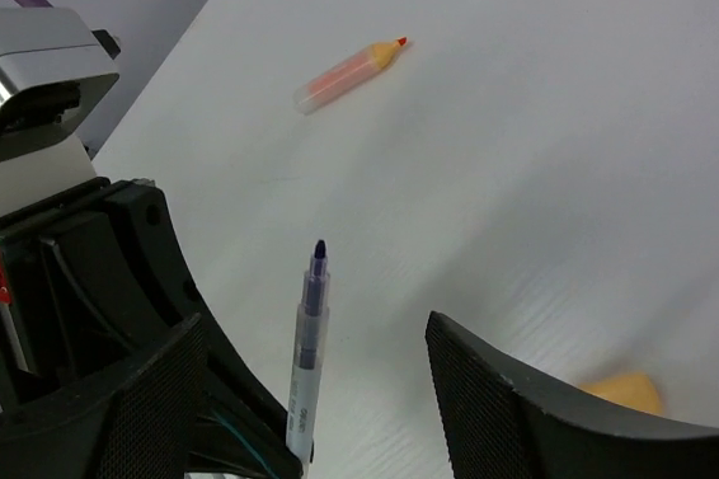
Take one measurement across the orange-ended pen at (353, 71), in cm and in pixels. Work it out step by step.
Actual size ≈ 10.4 cm
Endpoints: (296, 107), (407, 39)
Size in pixels = √((407 - 296)² + (107 - 39)²) = 130 px
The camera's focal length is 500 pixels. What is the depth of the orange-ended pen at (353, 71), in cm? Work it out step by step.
Distance = focal length × actual size / size in pixels = 500 × 10.4 / 130 = 40.0 cm
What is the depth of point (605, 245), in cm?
26.8
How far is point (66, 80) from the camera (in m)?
0.132
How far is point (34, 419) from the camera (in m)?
0.075
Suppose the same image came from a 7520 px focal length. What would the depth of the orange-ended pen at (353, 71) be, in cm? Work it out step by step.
Distance = focal length × actual size / size in pixels = 7520 × 10.4 / 130 = 601.6 cm
